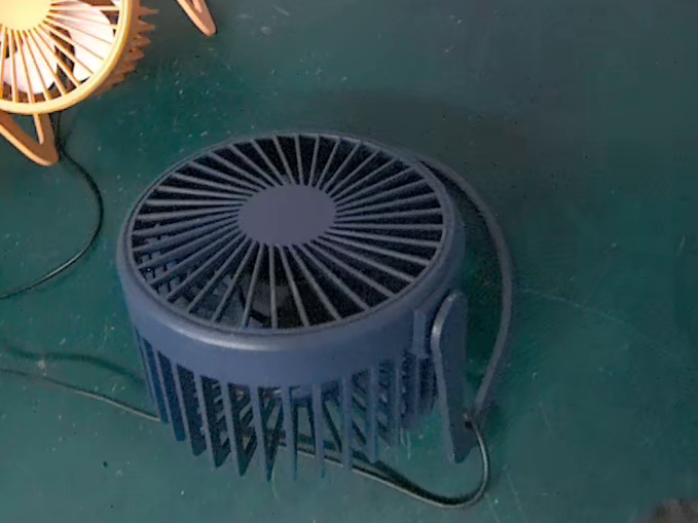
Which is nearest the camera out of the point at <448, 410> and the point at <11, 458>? The point at <448, 410>
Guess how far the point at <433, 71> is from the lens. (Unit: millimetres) 366 millimeters
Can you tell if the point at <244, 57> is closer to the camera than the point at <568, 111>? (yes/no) No
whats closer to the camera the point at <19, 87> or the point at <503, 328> The point at <503, 328>
